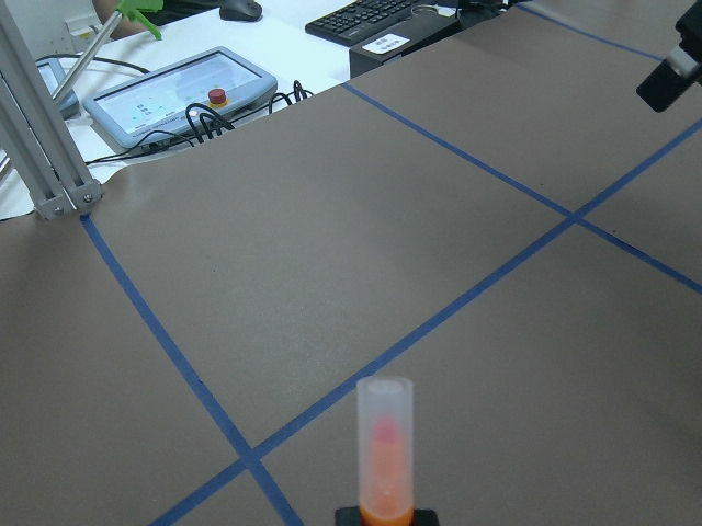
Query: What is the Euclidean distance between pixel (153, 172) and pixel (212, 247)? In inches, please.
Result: 6.5 inches
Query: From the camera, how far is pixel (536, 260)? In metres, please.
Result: 0.492 metres
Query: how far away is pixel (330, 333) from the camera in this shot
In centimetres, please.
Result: 44.4 centimetres
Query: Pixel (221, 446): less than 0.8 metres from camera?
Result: yes
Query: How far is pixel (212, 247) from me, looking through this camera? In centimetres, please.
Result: 52.6 centimetres
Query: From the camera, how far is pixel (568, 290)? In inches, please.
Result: 18.3 inches
